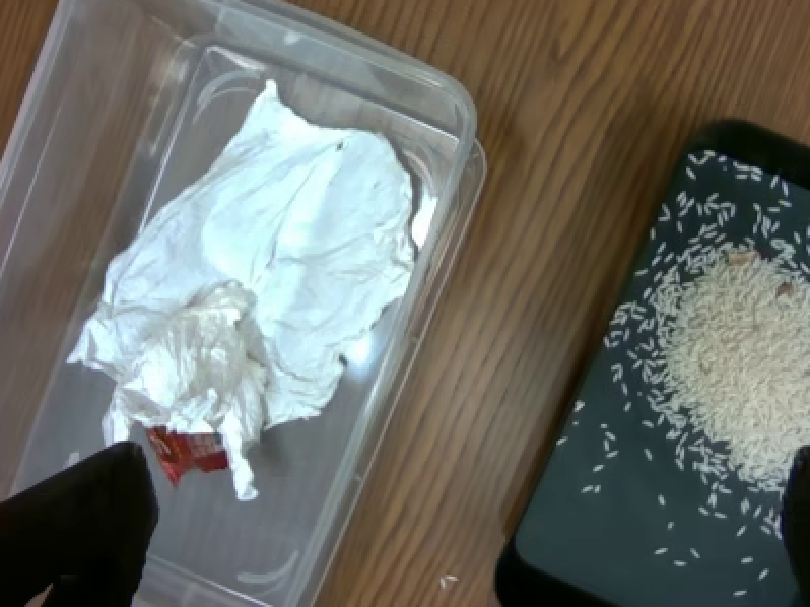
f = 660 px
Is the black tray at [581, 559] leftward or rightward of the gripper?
Right
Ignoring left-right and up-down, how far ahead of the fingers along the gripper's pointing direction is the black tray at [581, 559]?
~18.6 cm
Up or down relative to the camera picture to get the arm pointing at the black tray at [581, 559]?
Down
